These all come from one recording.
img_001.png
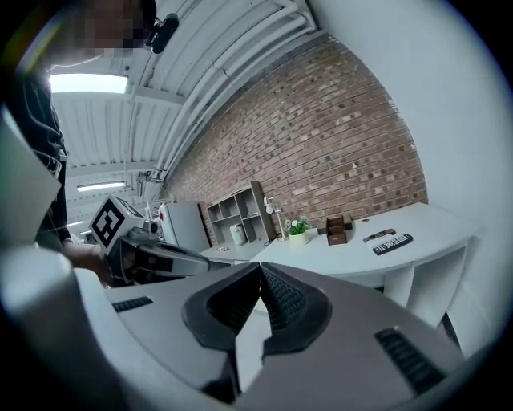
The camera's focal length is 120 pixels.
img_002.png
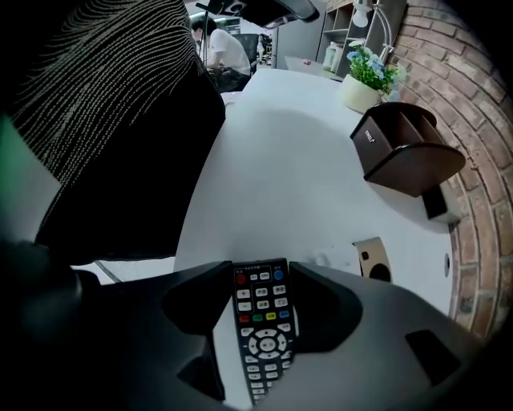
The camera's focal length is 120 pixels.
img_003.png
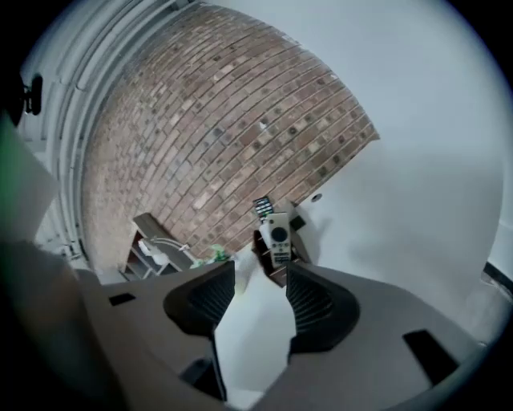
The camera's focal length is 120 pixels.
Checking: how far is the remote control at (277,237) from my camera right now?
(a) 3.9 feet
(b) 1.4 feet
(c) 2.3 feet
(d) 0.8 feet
(d) 0.8 feet
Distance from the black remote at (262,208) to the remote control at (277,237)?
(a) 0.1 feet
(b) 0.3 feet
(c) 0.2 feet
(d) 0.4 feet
(d) 0.4 feet
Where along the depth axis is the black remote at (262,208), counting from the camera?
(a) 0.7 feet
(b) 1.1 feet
(b) 1.1 feet
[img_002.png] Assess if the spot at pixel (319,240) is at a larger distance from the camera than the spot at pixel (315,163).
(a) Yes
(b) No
(b) No
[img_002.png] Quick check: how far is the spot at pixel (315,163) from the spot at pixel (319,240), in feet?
0.3 feet
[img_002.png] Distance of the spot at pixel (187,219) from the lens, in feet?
0.4 feet
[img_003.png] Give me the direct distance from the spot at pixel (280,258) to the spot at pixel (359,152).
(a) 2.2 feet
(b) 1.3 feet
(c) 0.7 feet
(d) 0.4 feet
(a) 2.2 feet
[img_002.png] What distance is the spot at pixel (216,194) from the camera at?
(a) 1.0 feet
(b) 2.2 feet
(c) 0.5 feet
(c) 0.5 feet
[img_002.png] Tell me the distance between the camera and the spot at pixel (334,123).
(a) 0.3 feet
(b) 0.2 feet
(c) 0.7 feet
(c) 0.7 feet
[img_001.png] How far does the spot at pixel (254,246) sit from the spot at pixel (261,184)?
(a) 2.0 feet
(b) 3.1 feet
(a) 2.0 feet
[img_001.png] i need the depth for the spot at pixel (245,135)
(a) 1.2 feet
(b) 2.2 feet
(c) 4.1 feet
(c) 4.1 feet
